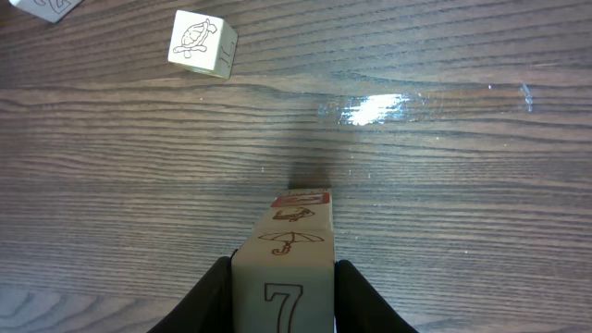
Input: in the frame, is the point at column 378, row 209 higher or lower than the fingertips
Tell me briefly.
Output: In the frame, the point at column 378, row 209 appears higher than the fingertips.
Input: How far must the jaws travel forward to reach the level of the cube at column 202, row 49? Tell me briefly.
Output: 0.117 m ahead.
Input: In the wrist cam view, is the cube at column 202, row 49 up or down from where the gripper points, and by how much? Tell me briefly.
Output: 0.060 m up in the wrist view.
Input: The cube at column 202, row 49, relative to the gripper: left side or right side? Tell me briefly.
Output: Left, that's it.
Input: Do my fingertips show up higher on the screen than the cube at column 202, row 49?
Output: No.
